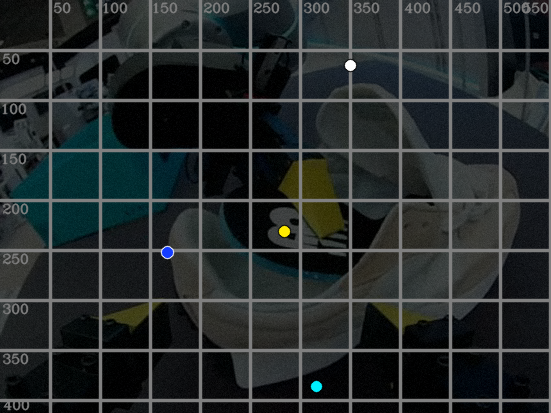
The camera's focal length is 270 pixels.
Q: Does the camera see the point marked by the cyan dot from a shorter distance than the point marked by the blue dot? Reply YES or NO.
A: YES.
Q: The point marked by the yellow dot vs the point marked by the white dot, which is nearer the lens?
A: The point marked by the yellow dot.
